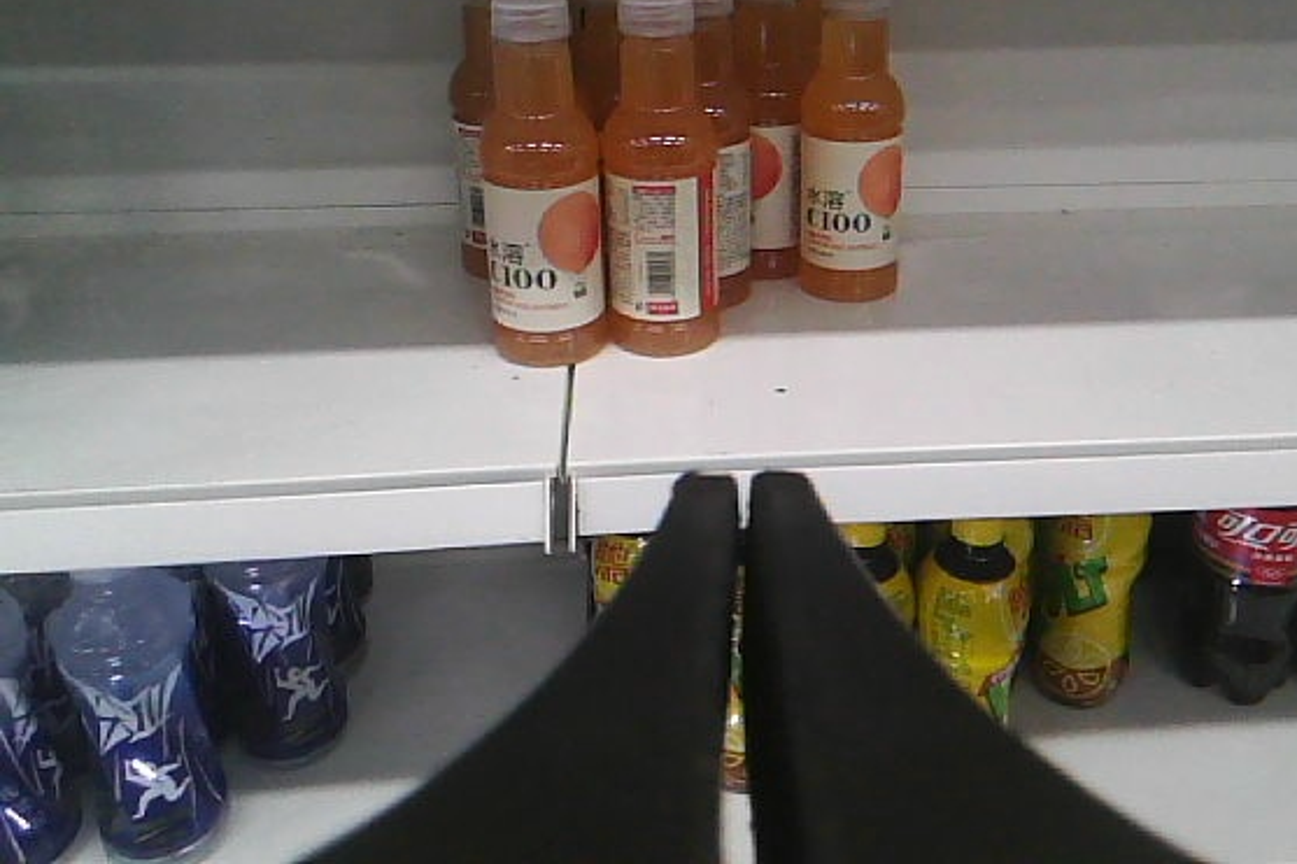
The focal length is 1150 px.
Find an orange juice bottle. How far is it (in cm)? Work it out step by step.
Location: (660, 154)
Endpoints: (607, 174), (714, 172)
Apparent span = √((714 - 607)² + (174 - 172)²) = 107 px
Physical span ≈ 5.7 cm
Depth = focal length × physical span / apparent span = 1150 × 5.7 / 107 = 61.3 cm
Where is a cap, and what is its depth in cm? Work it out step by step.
Location: (643, 12)
Endpoints: (618, 13), (692, 13)
Apparent span = 692 - 618 = 74 px
Physical span ≈ 3.8 cm
Depth = focal length × physical span / apparent span = 1150 × 3.8 / 74 = 59.1 cm
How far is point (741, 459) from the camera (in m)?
0.556
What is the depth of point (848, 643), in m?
0.084
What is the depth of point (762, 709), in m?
0.096
